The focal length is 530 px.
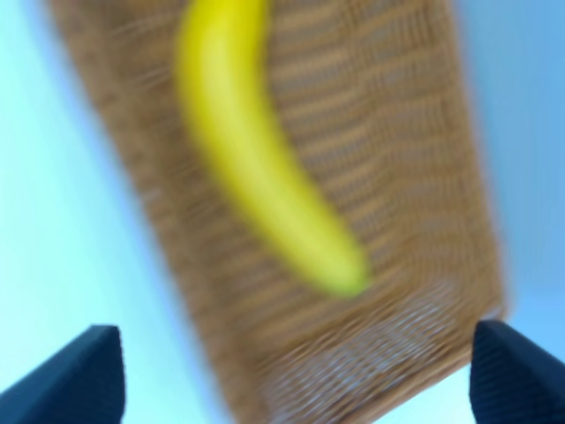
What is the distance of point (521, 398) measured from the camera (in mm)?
97

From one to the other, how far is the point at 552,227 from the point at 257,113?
0.208m

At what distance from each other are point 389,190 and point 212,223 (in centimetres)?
12.5

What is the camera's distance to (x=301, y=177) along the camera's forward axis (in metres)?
0.306

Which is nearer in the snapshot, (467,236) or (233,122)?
(233,122)

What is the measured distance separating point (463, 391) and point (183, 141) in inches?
11.93

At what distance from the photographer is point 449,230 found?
13.28 inches

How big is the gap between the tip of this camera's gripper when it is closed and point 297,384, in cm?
21.2

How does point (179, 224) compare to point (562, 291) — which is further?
point (562, 291)

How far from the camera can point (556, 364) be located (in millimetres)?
97

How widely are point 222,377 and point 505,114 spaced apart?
0.715 feet

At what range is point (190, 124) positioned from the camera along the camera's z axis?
0.280 m

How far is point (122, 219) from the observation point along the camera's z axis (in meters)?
0.291

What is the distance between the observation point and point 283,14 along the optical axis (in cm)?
29.9

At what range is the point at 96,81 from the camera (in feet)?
0.692

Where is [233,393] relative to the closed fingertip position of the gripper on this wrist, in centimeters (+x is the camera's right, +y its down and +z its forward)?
(-2.9, 6.0, 15.4)

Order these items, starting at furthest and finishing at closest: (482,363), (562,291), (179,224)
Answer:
(562,291) > (179,224) > (482,363)

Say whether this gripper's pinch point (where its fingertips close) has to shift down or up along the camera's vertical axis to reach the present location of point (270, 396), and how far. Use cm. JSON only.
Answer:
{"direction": "down", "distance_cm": 7.5}

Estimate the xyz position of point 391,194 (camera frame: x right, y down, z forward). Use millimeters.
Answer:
(74, -14, 354)

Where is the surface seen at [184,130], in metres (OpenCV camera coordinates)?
(-0.051, -0.045, 0.280)

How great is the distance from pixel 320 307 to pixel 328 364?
0.036 meters

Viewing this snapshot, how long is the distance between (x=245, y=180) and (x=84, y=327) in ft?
0.395

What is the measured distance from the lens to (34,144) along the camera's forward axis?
0.264 metres

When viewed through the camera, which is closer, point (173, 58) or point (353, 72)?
point (173, 58)

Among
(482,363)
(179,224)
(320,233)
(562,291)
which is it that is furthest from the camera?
(562,291)

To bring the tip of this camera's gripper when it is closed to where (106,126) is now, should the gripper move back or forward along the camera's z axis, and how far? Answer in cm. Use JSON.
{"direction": "forward", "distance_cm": 9.8}

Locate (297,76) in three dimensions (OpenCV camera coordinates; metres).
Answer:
(0.009, -0.081, 0.309)
